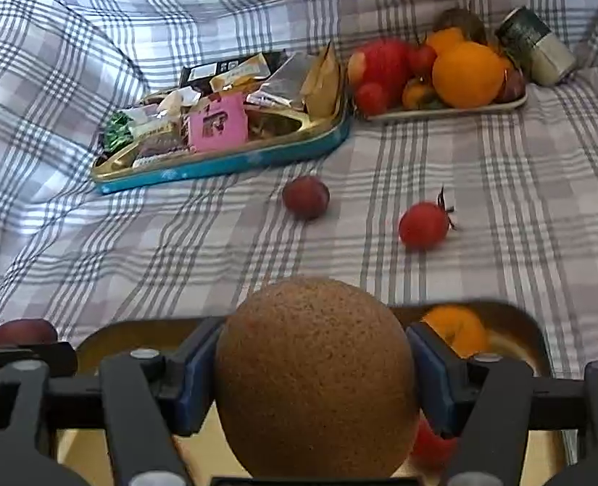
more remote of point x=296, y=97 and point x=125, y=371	point x=296, y=97
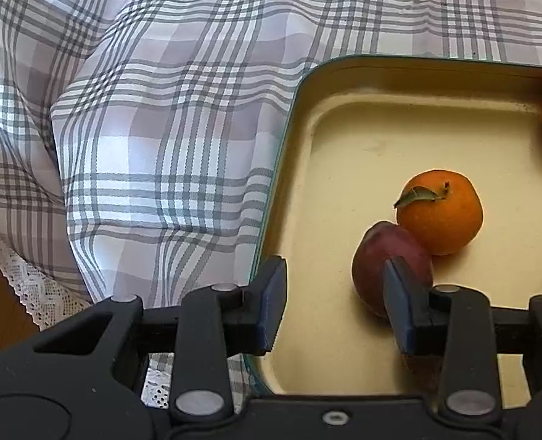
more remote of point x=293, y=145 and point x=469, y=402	point x=293, y=145
